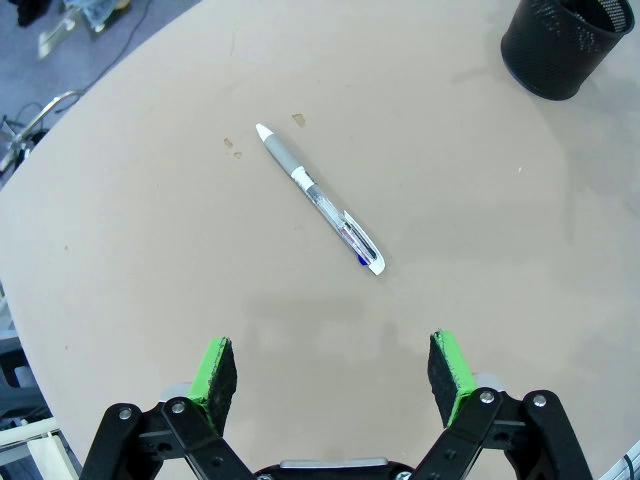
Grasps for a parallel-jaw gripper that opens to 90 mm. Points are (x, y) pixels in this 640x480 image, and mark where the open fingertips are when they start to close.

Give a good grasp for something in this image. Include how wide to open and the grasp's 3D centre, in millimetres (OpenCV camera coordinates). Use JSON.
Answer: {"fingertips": [[290, 219], [346, 176]], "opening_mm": 49, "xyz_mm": [-1, -33, 251]}

